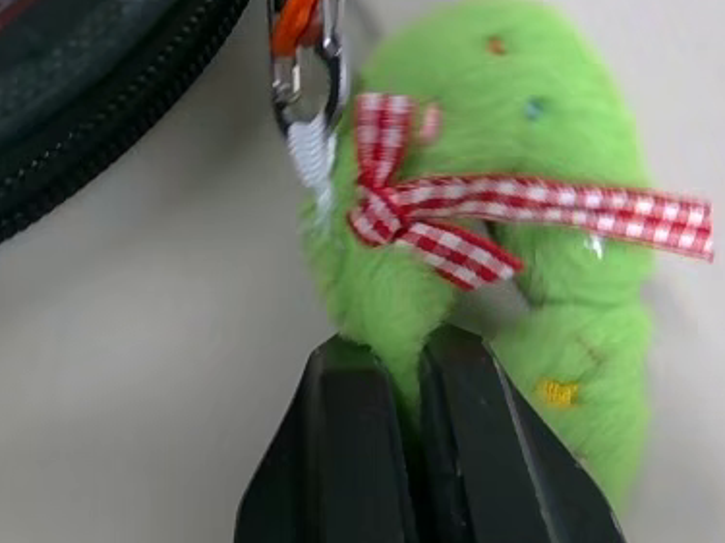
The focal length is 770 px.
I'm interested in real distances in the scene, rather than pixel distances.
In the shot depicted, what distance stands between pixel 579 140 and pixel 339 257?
0.036 m

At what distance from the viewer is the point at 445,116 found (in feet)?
0.316

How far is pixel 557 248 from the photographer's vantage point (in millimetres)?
99

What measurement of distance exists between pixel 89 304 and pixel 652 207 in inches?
2.91

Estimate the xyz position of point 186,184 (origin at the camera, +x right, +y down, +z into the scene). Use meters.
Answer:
(-0.024, -0.012, 0.105)

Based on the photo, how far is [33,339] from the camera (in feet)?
0.312

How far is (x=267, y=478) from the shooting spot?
70mm

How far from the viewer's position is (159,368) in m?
0.100

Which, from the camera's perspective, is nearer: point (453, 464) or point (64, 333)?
point (453, 464)

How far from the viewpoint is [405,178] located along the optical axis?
0.094 meters

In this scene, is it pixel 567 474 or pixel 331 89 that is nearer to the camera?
pixel 567 474

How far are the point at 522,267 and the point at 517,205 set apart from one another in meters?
0.011

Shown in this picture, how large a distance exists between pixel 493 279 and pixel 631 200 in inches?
0.84

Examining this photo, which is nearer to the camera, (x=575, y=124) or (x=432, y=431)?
(x=432, y=431)

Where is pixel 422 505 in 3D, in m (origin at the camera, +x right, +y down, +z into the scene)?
(0.006, 0.022, 0.073)

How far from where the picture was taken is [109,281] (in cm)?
10.0

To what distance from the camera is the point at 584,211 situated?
95 mm

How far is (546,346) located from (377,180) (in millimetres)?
30

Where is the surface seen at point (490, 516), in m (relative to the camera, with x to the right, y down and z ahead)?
(0.010, 0.020, 0.062)

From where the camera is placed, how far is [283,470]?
70 millimetres
